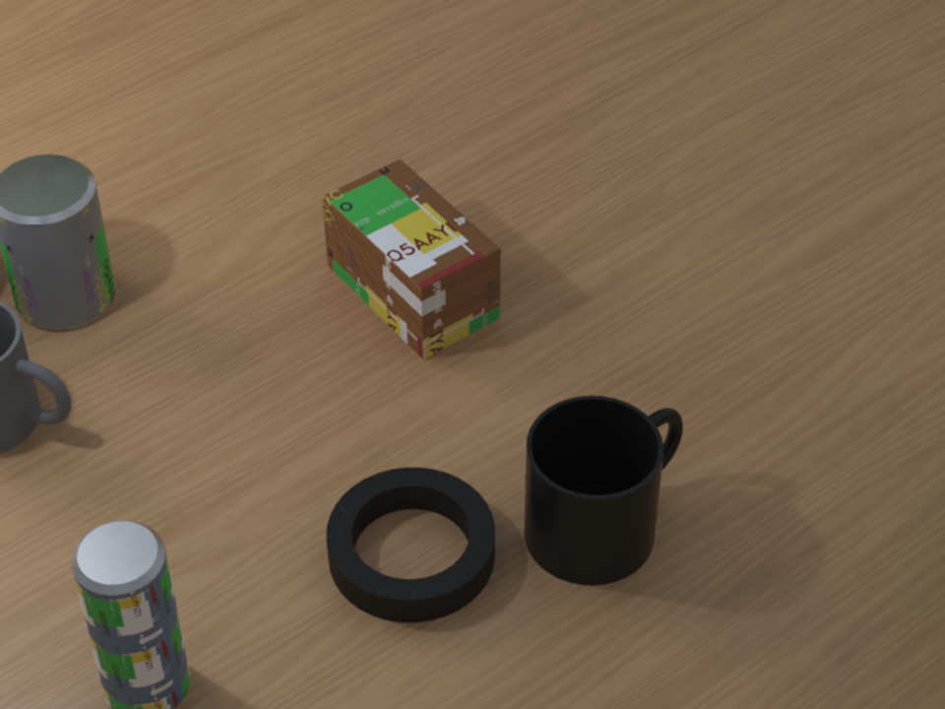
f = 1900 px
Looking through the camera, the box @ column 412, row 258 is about 4 ft away.
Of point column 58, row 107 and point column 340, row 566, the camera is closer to point column 340, row 566.
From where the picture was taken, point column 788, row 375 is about 4 ft away.
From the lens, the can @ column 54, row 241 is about 4 ft away.
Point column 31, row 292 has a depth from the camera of 4 ft.
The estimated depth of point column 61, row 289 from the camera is 4 ft.
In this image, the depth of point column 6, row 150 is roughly 5 ft.
